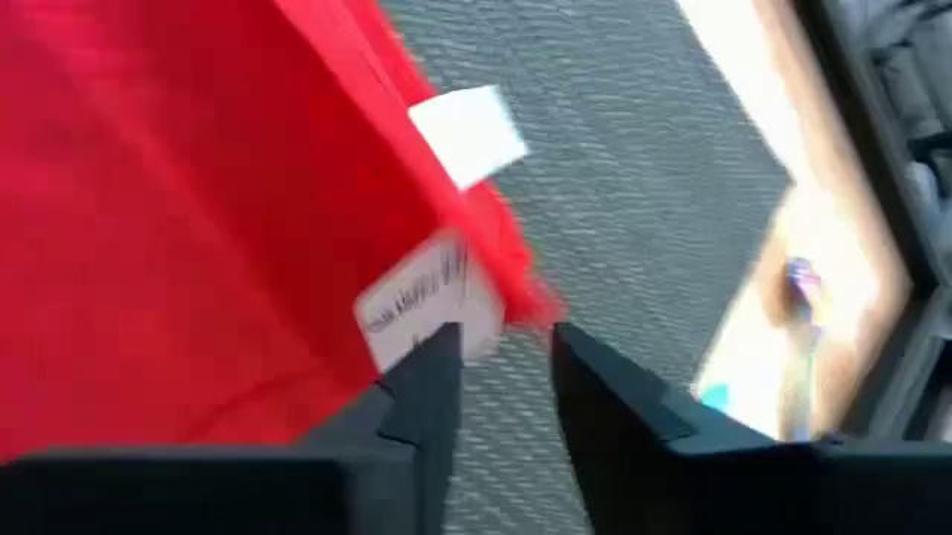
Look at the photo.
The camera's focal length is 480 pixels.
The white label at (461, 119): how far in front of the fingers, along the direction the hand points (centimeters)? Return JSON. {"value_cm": 10.5}
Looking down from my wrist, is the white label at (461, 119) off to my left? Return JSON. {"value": true}
